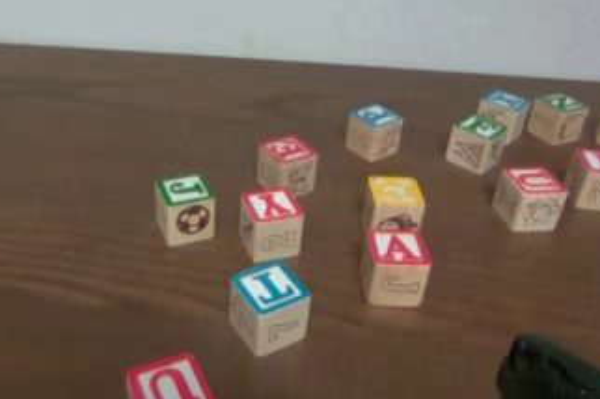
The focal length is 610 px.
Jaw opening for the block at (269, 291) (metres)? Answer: About 0.042m.
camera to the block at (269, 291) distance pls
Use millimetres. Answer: About 297mm.
